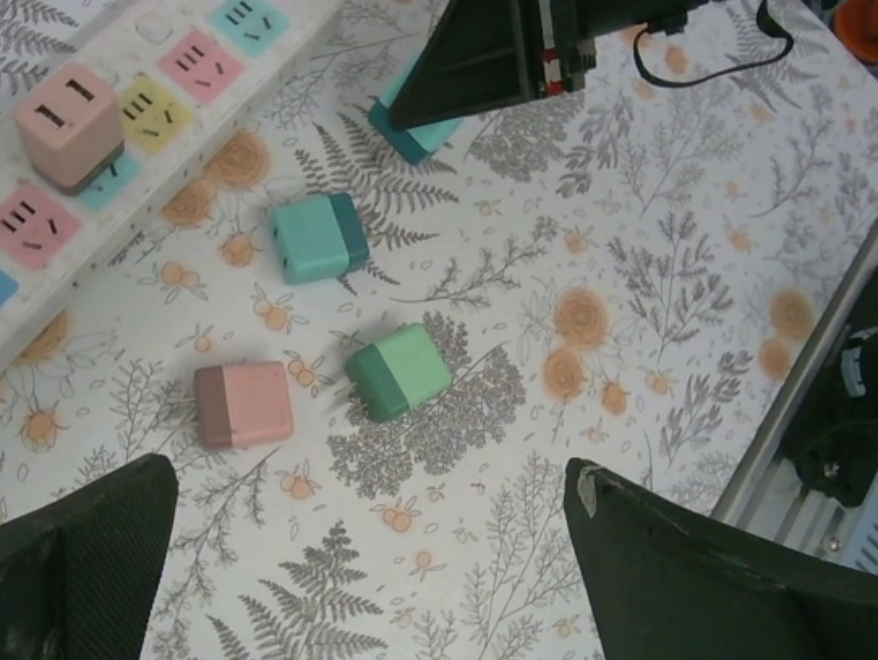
What's the range from the camera to the pink cube seen at (243, 398)? Answer in cm.
about 31.6 centimetres

need width of the plug seen at (67, 120)
Answer in cm.
about 4.8 centimetres

Am I right that the pink cube seen at (243, 398) is wider than 10 centimetres?
no

